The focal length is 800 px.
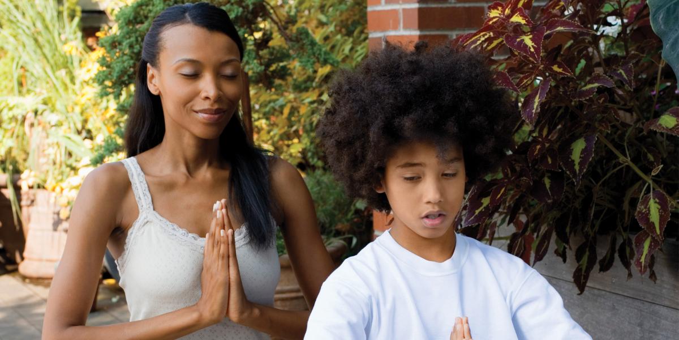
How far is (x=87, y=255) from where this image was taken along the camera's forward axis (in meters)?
1.96

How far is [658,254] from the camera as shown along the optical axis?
8.04ft

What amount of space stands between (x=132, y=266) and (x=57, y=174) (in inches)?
151

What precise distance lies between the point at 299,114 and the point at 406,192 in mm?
3060

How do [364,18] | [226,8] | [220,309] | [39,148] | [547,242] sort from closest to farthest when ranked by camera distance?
1. [220,309]
2. [547,242]
3. [226,8]
4. [364,18]
5. [39,148]

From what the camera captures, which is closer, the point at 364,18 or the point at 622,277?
the point at 622,277

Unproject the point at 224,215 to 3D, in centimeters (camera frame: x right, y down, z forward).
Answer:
(-28, 11, 192)

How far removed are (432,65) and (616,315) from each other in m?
1.27

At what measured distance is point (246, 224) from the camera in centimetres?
207

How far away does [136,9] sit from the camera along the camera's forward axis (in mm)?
3346

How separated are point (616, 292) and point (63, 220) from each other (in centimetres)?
402

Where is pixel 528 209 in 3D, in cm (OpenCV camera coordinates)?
(58, 12, 247)

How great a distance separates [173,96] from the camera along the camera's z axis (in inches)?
78.0

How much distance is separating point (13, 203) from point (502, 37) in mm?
4503

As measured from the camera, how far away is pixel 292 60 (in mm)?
3715

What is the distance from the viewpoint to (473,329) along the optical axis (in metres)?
1.64

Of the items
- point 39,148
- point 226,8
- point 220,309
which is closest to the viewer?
point 220,309

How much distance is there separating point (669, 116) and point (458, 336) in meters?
0.96

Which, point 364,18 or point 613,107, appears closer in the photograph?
point 613,107

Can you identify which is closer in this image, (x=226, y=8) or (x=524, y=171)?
(x=524, y=171)

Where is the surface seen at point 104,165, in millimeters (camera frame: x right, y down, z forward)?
(-602, -11, 2049)

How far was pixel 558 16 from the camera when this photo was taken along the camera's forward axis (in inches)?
92.3

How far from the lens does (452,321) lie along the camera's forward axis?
1.63 metres
